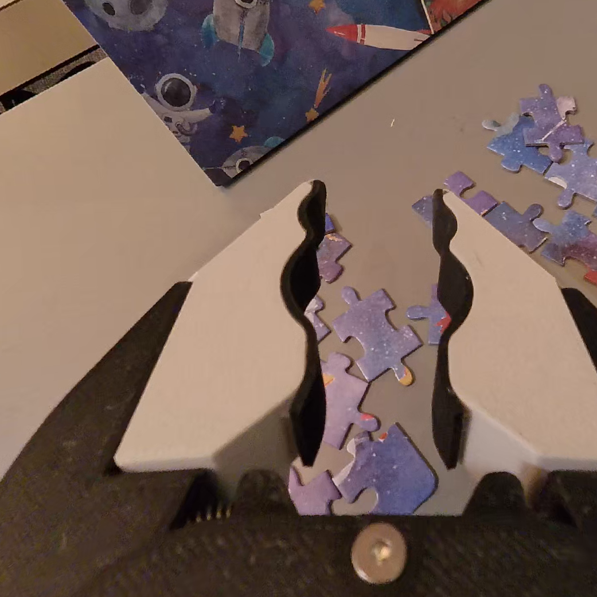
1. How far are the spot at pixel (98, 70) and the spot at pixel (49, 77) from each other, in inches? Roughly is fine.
about 2 inches
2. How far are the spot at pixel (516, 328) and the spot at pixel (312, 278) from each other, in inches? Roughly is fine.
about 2 inches
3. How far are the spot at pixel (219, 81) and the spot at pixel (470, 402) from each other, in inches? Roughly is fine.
about 8 inches
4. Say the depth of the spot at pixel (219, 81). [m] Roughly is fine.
about 0.22 meters
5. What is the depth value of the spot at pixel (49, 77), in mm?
about 346 millimeters
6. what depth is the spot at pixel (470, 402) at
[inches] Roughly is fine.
about 3 inches
